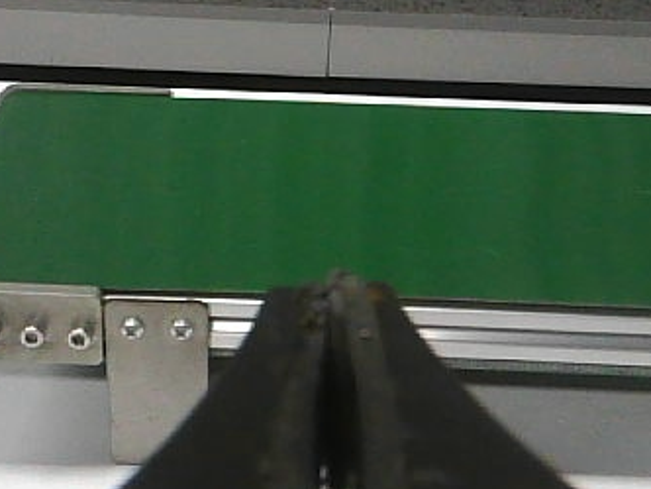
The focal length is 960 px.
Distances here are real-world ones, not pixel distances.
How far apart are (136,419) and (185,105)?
0.508ft

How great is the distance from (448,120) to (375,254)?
0.367 feet

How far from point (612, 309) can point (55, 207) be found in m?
0.20

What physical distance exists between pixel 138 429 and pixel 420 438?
0.27 meters

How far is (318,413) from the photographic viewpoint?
100 mm

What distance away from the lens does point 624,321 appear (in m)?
0.32

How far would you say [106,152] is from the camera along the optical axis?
1.308ft

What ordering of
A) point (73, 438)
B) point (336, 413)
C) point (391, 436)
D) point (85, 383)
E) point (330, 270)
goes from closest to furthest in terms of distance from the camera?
point (391, 436) → point (336, 413) → point (330, 270) → point (73, 438) → point (85, 383)

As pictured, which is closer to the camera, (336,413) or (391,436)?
(391,436)

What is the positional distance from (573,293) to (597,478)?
0.235ft

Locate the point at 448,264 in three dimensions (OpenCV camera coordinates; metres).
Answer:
(0.043, 0.007, 0.341)

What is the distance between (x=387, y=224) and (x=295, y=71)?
28.3 centimetres

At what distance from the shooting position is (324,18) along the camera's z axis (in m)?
0.59

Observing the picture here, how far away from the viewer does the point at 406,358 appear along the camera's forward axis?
0.10 m

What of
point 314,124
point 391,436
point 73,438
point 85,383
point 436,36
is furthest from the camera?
point 436,36

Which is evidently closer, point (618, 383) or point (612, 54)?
point (618, 383)

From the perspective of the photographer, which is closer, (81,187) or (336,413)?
(336,413)

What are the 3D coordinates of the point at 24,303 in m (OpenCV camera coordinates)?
(-0.095, 0.018, 0.310)

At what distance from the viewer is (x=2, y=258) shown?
330 mm

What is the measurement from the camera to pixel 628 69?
611mm

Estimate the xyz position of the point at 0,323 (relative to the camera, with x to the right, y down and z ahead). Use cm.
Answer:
(-10.4, 2.5, 31.4)

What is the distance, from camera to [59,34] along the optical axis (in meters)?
0.60

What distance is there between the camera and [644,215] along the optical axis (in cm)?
37.5
